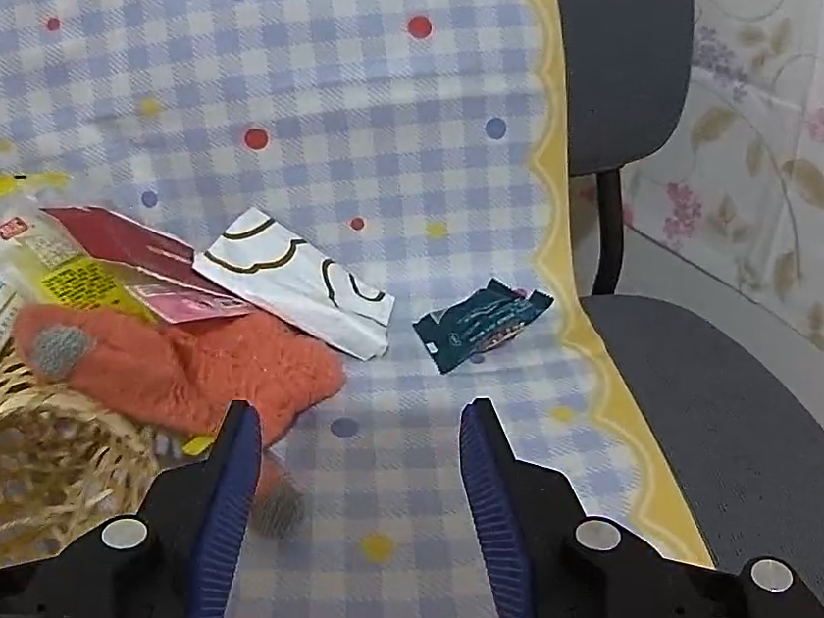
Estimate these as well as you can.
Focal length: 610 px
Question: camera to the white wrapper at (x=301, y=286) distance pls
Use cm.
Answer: ~37.8 centimeters

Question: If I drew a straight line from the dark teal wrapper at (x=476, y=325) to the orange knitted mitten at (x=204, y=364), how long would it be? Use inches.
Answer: ~6.6 inches

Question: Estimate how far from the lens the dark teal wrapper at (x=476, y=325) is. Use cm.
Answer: ~36.9 centimeters

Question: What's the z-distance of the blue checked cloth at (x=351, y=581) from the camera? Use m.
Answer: ~0.237 meters

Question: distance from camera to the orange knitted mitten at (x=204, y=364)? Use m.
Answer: ~0.298 meters

